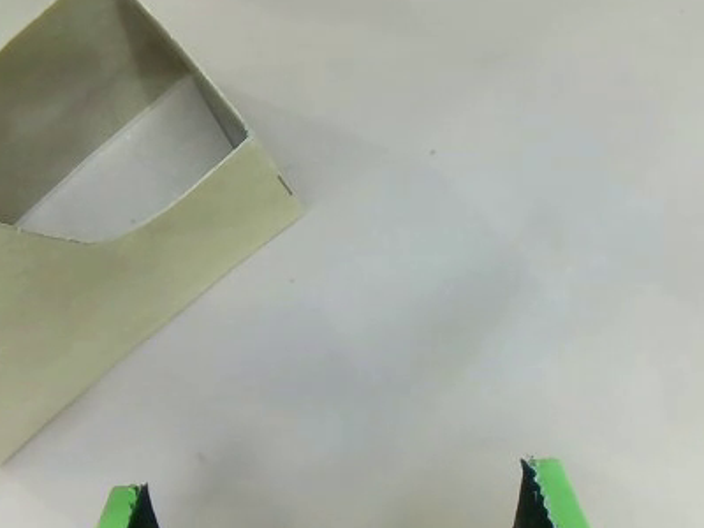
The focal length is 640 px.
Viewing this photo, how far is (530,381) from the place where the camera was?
23.5 cm

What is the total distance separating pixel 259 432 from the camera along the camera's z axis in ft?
0.793

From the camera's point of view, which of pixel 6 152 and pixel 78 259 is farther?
pixel 6 152

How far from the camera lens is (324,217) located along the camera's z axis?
0.831 ft

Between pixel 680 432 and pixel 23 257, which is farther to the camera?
pixel 680 432

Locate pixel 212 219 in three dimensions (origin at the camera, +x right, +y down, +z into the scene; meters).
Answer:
(-0.046, -0.015, 0.205)

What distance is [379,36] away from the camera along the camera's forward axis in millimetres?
264

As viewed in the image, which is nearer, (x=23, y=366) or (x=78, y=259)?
(x=78, y=259)

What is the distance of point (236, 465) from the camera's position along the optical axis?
9.47 inches

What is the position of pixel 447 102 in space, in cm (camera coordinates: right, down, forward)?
(4.0, -6.7, 25.6)

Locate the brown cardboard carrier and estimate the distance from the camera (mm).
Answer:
(29, 286), 163 mm

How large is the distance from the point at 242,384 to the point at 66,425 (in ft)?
0.271

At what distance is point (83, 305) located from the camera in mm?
192

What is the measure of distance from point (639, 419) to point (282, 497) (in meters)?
0.144

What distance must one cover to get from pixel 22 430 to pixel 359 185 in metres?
0.174

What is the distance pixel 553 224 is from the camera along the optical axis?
0.244 meters

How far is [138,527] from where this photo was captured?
121mm

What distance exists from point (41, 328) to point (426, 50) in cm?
18.7
